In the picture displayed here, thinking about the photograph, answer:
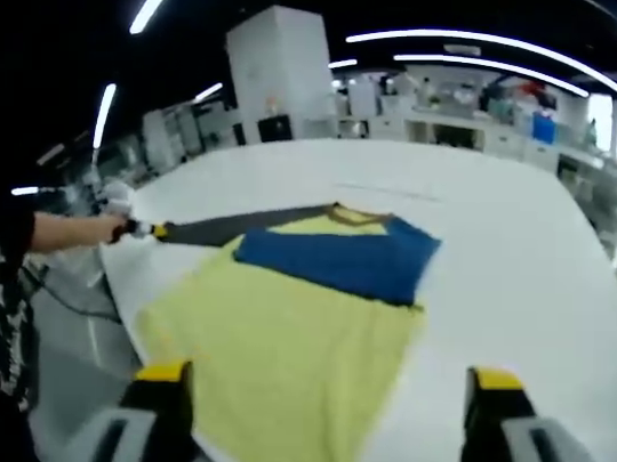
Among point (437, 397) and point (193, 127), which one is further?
point (193, 127)

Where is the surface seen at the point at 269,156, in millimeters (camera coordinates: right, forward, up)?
(-189, 1099, 355)

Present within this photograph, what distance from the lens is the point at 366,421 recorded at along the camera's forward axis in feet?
0.50

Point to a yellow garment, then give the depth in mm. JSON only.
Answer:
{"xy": [293, 348], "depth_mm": 237}

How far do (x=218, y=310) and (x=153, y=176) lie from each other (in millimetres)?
5321

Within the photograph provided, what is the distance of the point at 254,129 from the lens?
2.96 meters

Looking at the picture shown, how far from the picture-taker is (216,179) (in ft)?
3.08

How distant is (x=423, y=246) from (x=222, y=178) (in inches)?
32.42

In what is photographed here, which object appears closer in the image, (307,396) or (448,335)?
(307,396)

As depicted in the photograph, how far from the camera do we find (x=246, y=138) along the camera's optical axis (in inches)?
122.83

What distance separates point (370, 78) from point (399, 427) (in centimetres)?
274.6

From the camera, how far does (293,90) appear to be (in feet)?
8.31

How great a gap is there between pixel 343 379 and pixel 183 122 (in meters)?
5.95

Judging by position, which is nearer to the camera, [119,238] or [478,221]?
[478,221]

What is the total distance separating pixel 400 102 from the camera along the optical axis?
2.09m

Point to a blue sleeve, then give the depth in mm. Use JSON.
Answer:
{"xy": [339, 262], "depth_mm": 344}

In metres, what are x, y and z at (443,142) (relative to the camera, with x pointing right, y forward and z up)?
(1.816, 2.764, 1.273)

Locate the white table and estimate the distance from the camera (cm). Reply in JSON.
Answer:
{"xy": [521, 257], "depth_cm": 27.6}

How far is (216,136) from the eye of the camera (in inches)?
203.53

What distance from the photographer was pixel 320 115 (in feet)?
8.69
